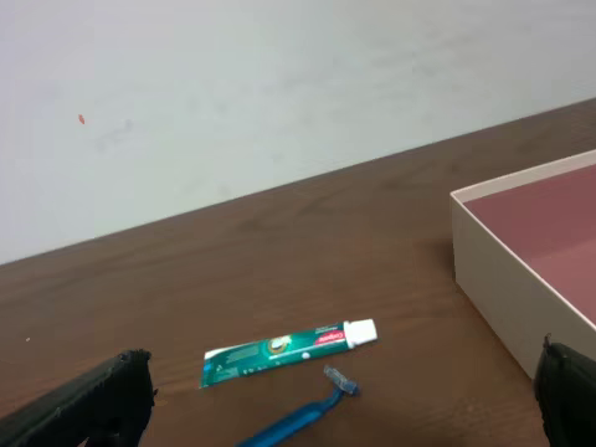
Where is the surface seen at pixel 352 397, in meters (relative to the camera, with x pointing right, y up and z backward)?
(0.038, -0.123, -0.280)

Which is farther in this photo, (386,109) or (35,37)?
(386,109)

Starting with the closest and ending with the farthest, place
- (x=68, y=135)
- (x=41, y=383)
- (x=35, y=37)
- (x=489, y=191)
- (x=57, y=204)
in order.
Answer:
(x=489, y=191), (x=41, y=383), (x=35, y=37), (x=68, y=135), (x=57, y=204)

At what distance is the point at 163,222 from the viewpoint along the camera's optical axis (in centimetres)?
61.3

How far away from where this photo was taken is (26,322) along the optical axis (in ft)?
1.565

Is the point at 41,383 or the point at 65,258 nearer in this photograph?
the point at 41,383

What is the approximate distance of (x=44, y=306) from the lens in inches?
19.53

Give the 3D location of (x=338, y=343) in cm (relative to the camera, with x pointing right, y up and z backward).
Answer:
(3.2, -9.3, -31.2)

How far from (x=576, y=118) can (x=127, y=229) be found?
2.294ft

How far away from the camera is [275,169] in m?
0.613

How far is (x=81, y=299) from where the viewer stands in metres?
0.486

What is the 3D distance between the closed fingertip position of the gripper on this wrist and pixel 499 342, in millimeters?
241

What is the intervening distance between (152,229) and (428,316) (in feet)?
1.409

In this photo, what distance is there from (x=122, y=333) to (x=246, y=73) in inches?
13.73

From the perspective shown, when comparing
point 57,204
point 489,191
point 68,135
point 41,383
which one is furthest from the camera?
point 57,204

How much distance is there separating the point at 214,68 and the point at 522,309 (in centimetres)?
46.5

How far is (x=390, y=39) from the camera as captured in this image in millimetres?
540

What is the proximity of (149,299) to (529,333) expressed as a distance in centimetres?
37.4

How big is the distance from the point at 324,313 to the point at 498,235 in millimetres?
166

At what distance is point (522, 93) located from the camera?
1.974 feet

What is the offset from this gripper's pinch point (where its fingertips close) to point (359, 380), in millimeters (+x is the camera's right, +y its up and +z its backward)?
(37, -81, -197)

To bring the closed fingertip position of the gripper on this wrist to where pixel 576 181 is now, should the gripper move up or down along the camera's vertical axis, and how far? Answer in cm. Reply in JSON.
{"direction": "up", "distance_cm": 6.9}

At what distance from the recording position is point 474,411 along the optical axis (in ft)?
0.807

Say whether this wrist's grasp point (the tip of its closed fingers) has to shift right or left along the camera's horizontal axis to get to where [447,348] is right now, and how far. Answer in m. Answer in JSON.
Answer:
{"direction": "right", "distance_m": 0.104}

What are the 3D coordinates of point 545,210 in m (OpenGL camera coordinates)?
(0.212, 0.011, -0.326)

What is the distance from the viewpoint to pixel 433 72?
1.869 ft
